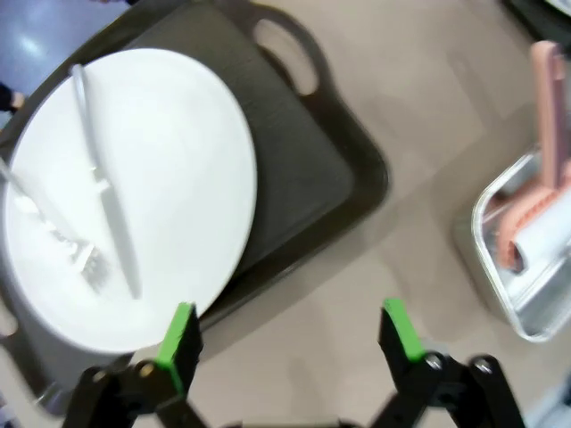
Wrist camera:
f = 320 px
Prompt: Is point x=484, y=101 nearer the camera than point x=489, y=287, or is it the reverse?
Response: point x=489, y=287

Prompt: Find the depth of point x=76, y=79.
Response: 23.7 centimetres

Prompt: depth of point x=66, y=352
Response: 23.9 centimetres

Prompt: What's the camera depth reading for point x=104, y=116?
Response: 24.1 centimetres

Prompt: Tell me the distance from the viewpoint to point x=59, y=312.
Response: 22.6 centimetres

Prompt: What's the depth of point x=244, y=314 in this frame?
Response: 24.1 centimetres

